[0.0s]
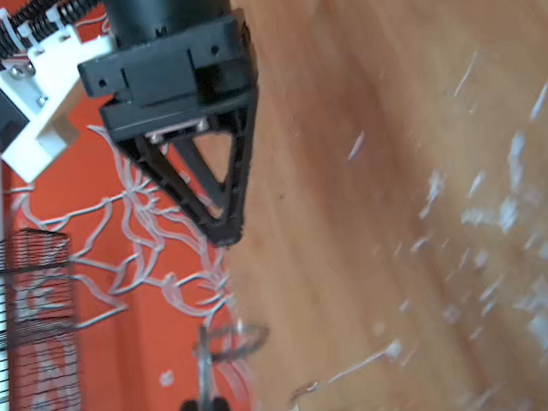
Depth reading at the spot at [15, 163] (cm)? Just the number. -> 18.8
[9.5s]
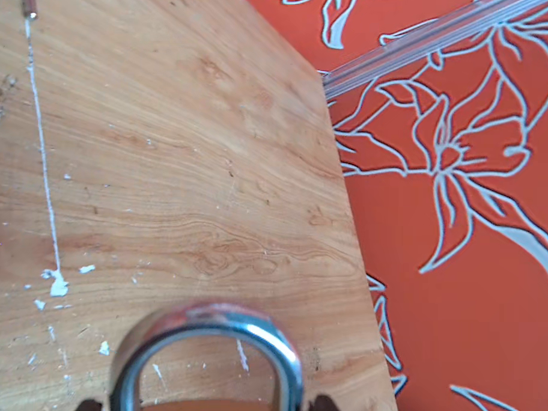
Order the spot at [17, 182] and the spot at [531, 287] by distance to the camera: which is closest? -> spot at [17, 182]
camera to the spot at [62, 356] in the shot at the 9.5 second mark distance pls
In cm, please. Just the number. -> 19.7
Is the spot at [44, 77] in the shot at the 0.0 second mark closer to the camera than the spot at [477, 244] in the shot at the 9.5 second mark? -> yep
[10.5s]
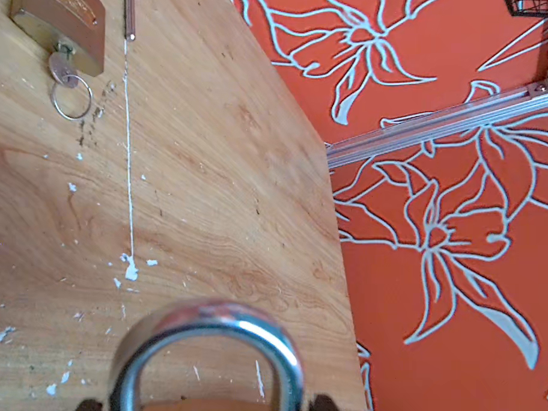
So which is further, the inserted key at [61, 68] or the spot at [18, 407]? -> inserted key at [61, 68]
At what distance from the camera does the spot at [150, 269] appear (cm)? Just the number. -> 24.6
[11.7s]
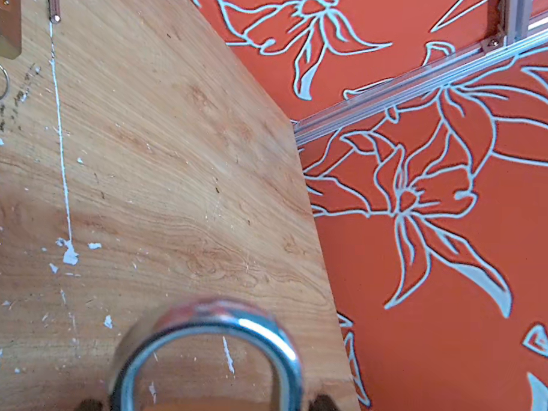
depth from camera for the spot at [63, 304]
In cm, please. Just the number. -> 20.1
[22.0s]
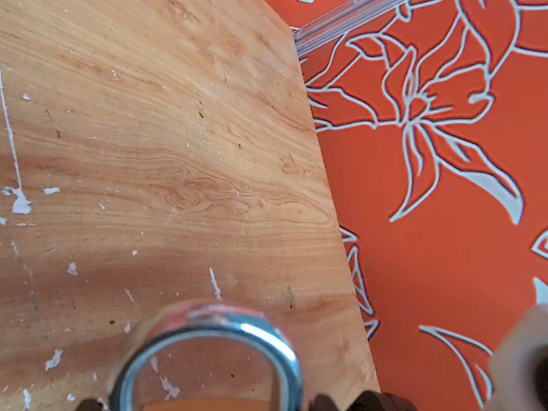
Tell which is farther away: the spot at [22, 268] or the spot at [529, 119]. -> spot at [529, 119]
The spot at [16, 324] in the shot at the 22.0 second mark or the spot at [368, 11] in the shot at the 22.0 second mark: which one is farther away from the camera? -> spot at [368, 11] in the shot at the 22.0 second mark
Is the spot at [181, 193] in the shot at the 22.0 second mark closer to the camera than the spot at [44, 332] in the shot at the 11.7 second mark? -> nope
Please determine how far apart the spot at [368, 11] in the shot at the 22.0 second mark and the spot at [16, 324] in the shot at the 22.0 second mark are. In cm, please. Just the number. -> 76.3
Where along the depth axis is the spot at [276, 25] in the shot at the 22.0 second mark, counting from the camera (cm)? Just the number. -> 67.5
